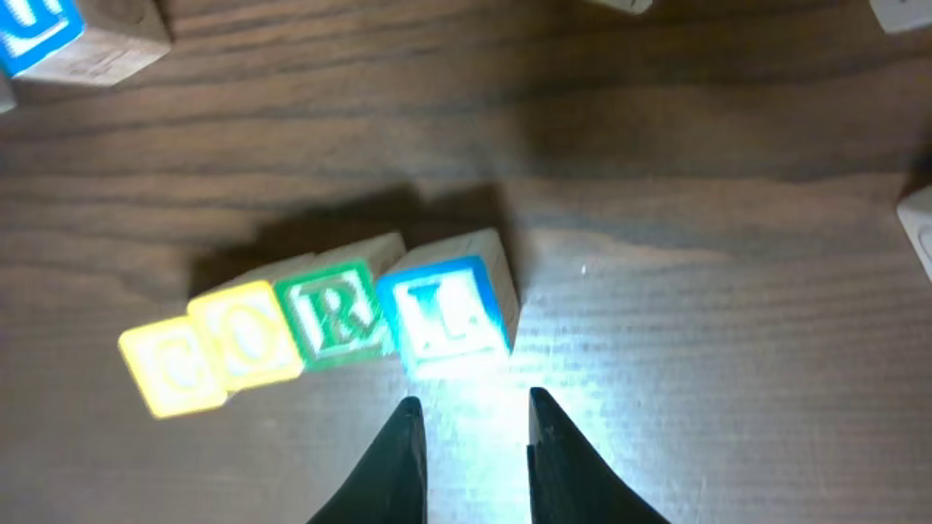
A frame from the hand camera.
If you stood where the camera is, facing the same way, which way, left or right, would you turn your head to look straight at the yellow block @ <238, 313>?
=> left
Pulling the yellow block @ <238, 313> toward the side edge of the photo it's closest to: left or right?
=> left
